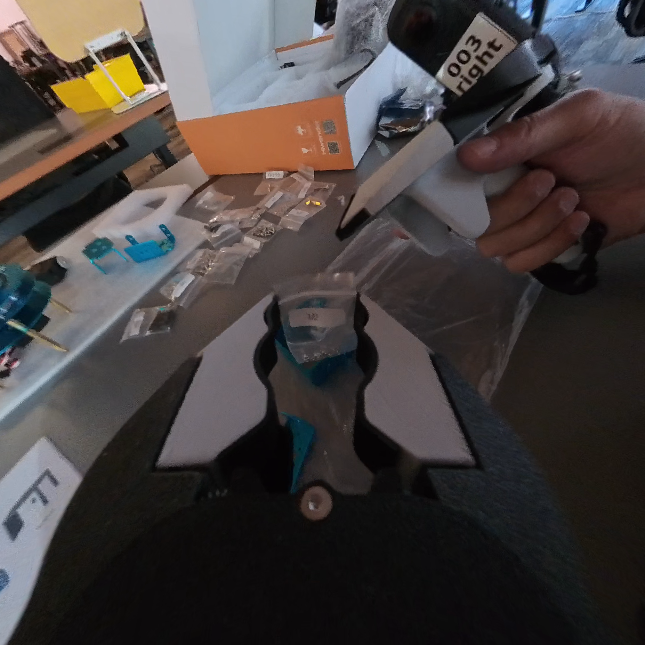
I want to know how far the spot at pixel 538,79 is from the spot at pixel 499,178.
(A) 27mm
(B) 16mm
(C) 44mm

C

I want to know how far the spot at pixel 388,445 is from the spot at pixel 307,290.
(A) 181mm
(B) 82mm

B

I want to know how far the spot at pixel 588,368 is from the spot at pixel 367,202.
(A) 77mm
(B) 271mm
(C) 178mm
(D) 117mm

C

